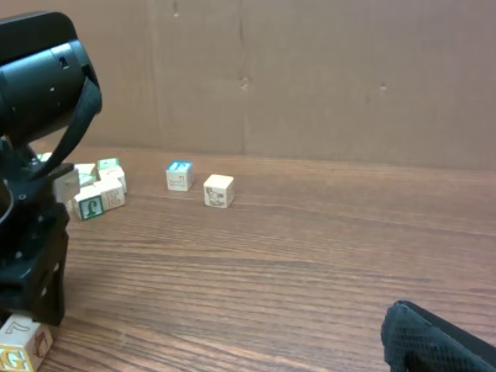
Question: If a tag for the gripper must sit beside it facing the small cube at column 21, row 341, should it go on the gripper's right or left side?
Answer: Left

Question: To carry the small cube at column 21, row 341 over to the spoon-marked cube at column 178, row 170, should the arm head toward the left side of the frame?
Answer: No

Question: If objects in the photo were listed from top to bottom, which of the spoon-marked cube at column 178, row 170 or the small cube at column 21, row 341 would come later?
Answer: The small cube

